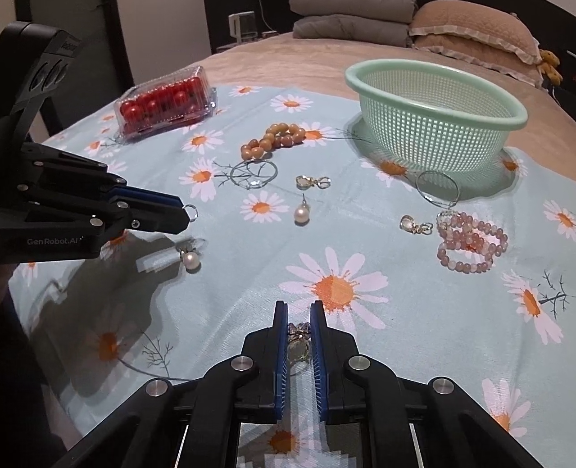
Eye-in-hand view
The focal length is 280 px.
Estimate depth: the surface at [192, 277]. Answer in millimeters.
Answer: Estimated at 178 mm.
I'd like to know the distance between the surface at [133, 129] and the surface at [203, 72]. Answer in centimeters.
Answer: It comes to 14.9 cm.
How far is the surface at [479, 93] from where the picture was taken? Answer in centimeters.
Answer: The camera is 26.3 cm from the surface at [479, 93].
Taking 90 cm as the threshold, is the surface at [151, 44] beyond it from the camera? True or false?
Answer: true
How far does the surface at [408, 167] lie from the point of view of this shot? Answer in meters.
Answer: I'd estimate 0.252 m.
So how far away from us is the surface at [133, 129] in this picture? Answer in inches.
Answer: 14.3 in or so.
